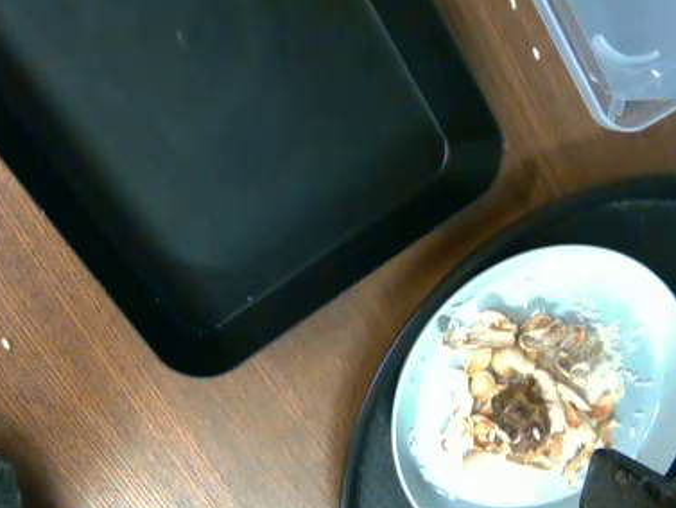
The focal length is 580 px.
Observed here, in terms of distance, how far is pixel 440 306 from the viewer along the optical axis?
0.307 metres

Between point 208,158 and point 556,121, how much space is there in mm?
189

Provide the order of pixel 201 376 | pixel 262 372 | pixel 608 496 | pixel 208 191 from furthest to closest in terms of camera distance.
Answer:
pixel 262 372 → pixel 208 191 → pixel 201 376 → pixel 608 496

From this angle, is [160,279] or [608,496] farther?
[160,279]

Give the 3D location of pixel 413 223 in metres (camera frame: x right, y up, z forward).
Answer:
(0.038, 0.015, 0.300)

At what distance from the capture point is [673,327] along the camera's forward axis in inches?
13.39

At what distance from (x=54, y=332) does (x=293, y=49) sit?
0.183 meters

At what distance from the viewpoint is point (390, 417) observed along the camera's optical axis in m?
0.321

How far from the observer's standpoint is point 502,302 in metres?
0.328

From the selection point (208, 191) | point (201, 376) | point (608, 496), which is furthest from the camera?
point (208, 191)

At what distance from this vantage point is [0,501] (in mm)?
86

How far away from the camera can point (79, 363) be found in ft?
0.940

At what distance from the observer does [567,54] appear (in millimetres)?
317

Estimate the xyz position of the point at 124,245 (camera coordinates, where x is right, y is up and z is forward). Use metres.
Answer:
(-0.105, 0.004, 0.282)

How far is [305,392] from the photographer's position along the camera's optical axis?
1.042 ft

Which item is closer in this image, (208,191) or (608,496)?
(608,496)

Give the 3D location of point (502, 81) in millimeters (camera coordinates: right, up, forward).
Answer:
(87, 91, 316)

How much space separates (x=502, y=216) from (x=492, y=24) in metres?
0.100

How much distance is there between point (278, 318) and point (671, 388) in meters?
0.242

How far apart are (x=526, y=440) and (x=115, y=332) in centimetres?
23.3

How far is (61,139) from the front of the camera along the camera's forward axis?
26.8cm
